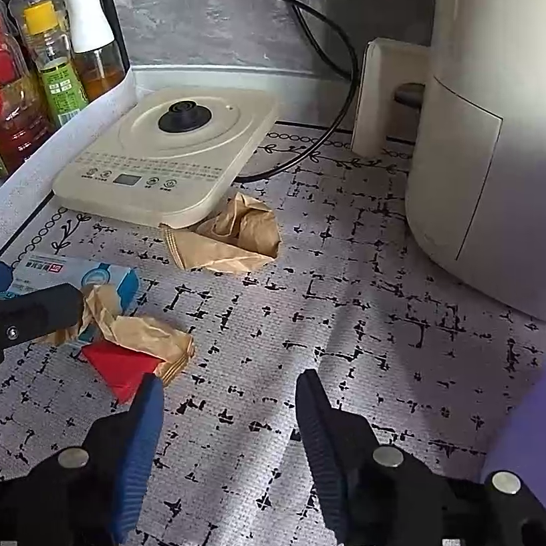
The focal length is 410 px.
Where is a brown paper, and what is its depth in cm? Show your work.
Pixel: (244, 216)
Edges: (176, 263), (275, 217)
Apparent size = √((275 − 176)² + (263 − 217)²) = 109 px
Real size ≈ 7.6 cm
Distance from the camera = focal length × real size ÷ apparent size = 410 × 7.6 ÷ 109 = 28.6 cm
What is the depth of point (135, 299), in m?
0.298
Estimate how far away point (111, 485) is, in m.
0.073
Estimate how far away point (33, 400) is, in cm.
24.9
